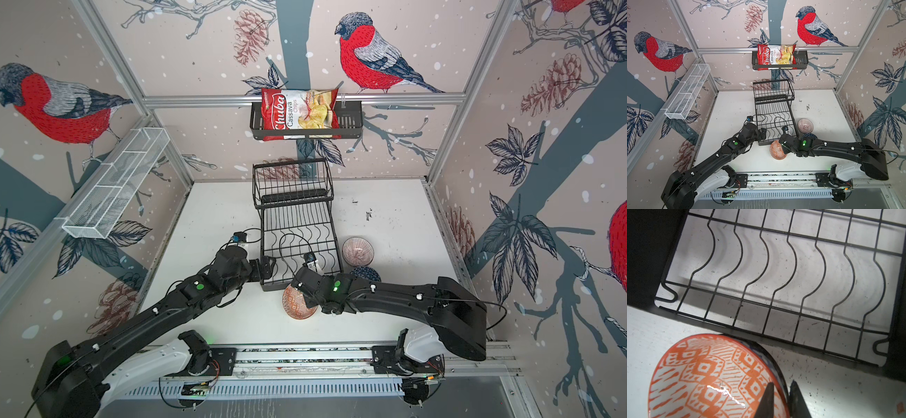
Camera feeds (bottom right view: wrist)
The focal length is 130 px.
* **distance from camera to the point at (864, 294):** 5.7 inches.
* **distance from camera to the orange bowl at (710, 380):** 4.9 inches.
* **dist the point at (765, 251) to the orange bowl at (710, 380):** 5.9 inches.
* **depth to the point at (765, 251):** 6.8 inches.
* **distance camera to the point at (656, 257):** 6.7 inches.
* **the point at (779, 257) range from camera:** 6.6 inches.
* **the point at (882, 380) distance to camera:** 5.7 inches.
* **direct distance the point at (864, 294)–the point at (780, 328):** 4.4 inches.
